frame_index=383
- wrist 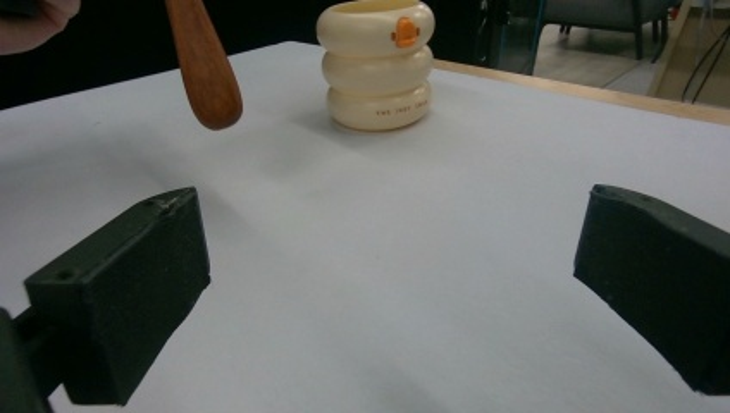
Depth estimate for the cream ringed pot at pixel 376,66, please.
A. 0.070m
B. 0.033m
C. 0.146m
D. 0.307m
D

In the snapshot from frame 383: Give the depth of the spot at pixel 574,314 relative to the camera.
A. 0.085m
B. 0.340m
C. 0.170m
C

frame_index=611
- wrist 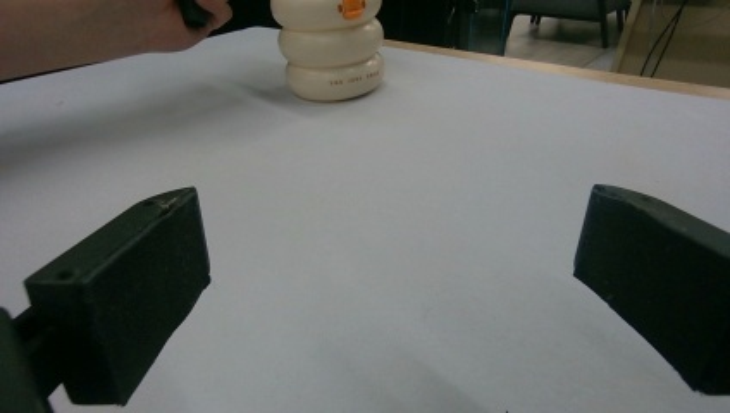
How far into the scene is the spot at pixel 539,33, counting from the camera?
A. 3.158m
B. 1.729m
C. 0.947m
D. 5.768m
A

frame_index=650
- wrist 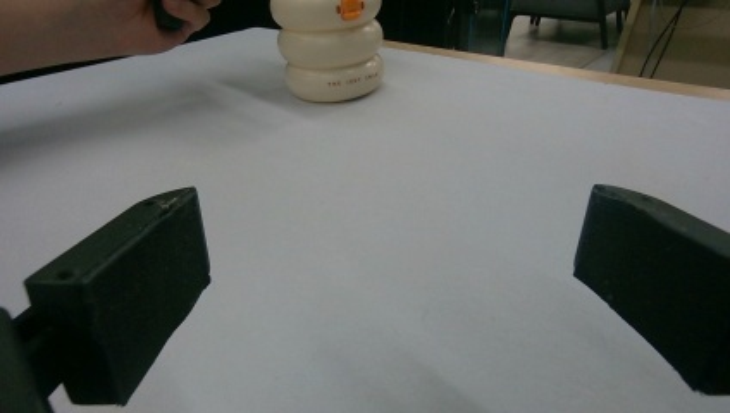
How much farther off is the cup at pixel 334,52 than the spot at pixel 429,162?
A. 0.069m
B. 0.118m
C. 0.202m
A

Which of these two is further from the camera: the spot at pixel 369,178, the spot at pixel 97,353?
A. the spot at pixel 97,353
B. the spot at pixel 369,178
B

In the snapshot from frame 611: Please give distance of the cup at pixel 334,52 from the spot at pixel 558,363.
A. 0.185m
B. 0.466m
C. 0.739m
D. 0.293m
D

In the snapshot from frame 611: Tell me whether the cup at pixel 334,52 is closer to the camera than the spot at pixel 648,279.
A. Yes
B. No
B

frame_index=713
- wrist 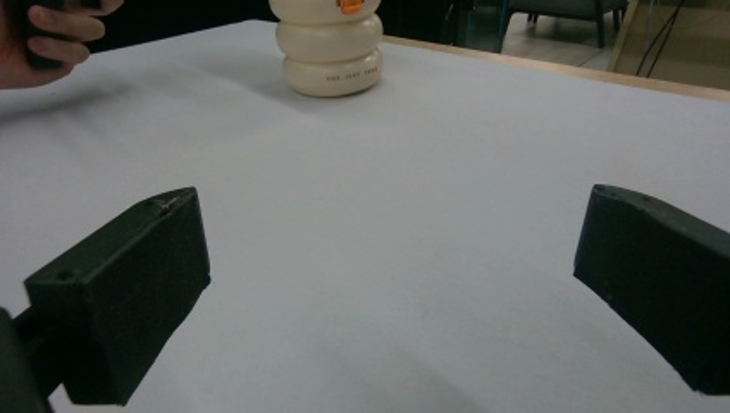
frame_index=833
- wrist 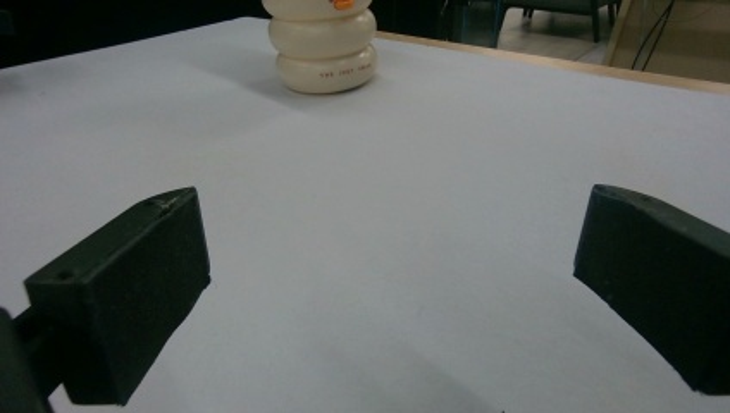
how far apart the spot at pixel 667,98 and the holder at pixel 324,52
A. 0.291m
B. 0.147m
A

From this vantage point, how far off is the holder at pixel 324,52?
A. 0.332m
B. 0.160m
A

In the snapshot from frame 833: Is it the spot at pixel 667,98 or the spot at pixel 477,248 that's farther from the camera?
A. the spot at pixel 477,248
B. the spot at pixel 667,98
B

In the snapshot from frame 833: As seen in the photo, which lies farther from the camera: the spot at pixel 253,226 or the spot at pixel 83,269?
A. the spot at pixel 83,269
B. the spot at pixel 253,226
B

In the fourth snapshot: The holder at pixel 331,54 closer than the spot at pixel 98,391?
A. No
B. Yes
A

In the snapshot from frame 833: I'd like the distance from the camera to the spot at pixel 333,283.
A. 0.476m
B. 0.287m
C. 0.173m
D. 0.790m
C

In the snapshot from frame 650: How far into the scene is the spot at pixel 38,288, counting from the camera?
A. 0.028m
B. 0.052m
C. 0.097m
B

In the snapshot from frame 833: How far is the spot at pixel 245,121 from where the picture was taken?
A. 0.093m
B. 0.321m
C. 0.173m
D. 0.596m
B

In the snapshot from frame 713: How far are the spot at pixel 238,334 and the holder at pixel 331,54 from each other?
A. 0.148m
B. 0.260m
B

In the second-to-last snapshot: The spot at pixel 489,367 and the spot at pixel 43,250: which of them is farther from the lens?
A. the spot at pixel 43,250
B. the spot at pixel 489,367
A

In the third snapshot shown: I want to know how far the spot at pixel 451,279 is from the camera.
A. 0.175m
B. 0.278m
A

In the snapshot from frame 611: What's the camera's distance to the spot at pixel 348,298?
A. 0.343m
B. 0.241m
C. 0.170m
C

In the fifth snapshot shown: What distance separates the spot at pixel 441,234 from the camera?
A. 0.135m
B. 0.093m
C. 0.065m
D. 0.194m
D

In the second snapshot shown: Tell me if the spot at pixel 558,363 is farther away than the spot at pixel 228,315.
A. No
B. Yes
A

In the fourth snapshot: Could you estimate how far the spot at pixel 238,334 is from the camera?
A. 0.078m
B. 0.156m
B

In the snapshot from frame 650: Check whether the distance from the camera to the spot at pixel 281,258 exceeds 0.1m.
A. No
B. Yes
B

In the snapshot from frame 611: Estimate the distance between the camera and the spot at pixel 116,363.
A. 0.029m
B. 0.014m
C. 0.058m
C

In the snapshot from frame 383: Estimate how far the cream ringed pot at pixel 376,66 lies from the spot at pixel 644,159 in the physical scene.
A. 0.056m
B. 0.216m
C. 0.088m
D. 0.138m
B

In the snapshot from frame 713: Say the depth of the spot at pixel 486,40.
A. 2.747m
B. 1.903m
B

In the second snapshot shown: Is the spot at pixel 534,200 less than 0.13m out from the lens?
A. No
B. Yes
A

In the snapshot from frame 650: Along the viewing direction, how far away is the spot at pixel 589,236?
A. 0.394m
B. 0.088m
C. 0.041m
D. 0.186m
B

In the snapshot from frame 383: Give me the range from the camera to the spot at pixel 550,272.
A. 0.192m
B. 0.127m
A

